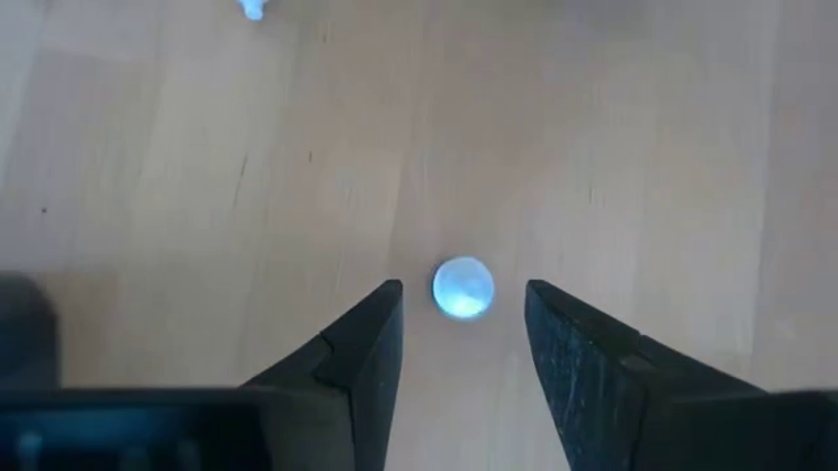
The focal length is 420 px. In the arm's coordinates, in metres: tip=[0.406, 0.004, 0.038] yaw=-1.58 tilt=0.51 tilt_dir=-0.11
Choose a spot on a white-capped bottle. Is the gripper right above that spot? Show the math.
White-capped bottle: at (461, 287)
Spot straight below the gripper: (441, 305)
Gap right in the picture ≈ 0.007 m
Gap up in the picture ≈ 0.006 m
Picture right, in the arm's axes = (cos(yaw), sin(yaw)) = (cos(-1.58), sin(-1.58)) = (-0.009, -1.000)
Picture up, in the arm's axes = (-sin(yaw), cos(yaw)) = (1.000, -0.009)
Move = gap right × picture right + gap up × picture up = 0.007 × (-0.009, -1.000) + 0.006 × (1.000, -0.009) = (0.006, -0.007) m
Goal = tip + move = (0.406, 0.004) + (0.006, -0.007) = (0.412, -0.003) m
Distance to move = √(0.006² + (-0.007)²) = 0.009 m
Lined up (within 0.02 m)? 0.009 < 0.02, so yes
